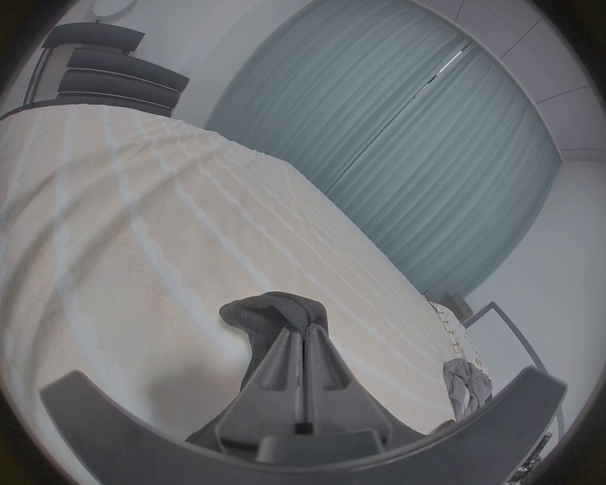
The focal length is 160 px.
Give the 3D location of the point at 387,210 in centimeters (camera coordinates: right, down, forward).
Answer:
(68.7, -26.0, 122.0)

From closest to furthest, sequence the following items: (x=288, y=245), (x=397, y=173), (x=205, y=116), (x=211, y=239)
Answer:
(x=211, y=239) < (x=288, y=245) < (x=397, y=173) < (x=205, y=116)

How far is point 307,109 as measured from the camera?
1.17 metres

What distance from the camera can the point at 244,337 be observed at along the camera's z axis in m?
0.11

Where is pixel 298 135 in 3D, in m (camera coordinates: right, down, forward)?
(-0.032, -0.926, 1.264)

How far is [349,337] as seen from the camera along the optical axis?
19.4cm

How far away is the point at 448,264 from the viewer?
115.5cm

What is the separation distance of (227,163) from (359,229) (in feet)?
2.70

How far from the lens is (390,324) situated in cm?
30.5

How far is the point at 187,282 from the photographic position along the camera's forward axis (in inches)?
4.44

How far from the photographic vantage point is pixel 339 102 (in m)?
1.08

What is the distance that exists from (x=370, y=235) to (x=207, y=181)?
1.31m

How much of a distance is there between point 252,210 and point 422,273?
1.56 meters

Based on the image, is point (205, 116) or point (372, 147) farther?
point (205, 116)

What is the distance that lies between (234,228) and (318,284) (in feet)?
0.47

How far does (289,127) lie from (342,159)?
557mm

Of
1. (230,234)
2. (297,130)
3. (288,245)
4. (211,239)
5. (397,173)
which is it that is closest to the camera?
(211,239)

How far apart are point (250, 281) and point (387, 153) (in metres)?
1.39

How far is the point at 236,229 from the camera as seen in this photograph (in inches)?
7.92

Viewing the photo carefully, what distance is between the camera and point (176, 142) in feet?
0.79

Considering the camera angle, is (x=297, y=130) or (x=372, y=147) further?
(x=297, y=130)

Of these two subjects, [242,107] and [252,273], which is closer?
[252,273]

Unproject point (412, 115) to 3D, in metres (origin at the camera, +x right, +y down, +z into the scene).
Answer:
(0.876, -1.008, 0.932)
